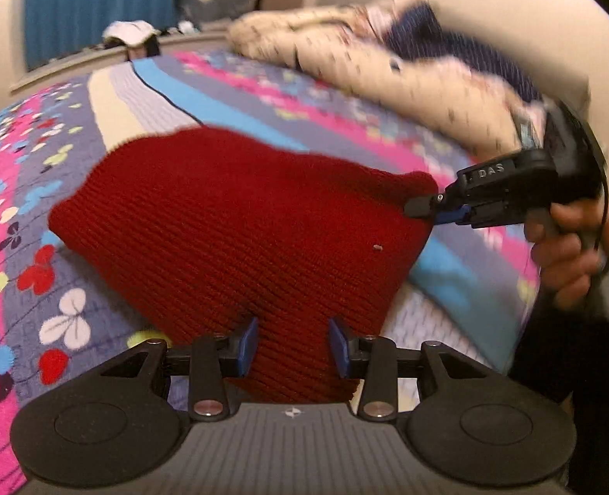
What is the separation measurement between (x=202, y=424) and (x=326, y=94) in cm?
91.3

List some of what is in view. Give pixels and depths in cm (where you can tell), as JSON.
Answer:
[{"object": "flowered bedspread", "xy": [71, 158], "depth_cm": 37.0}, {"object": "dark red knitted garment", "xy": [234, 228]}, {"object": "dark blue garment", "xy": [478, 45], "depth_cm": 88.4}, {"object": "cream patterned duvet", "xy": [381, 65], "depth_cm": 75.5}]

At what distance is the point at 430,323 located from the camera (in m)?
0.268

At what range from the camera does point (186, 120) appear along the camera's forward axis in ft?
1.654

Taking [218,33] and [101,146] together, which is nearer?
[101,146]

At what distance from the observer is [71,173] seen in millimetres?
340

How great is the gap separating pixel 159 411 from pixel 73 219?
234 mm

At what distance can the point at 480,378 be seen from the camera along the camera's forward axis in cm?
6.9

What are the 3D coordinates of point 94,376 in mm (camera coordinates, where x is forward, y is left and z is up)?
(59, 59, -36)

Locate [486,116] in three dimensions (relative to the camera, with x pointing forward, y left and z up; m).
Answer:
(0.594, -0.482, 0.346)

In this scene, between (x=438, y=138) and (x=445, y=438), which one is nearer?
(x=445, y=438)

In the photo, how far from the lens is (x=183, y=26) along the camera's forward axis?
157.1 centimetres

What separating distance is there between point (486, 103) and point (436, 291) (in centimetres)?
63.5

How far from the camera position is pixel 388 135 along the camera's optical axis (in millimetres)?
605

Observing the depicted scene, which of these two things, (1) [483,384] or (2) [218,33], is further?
(2) [218,33]

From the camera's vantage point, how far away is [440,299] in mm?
291

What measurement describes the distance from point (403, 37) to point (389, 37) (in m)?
0.078

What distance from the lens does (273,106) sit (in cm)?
62.0
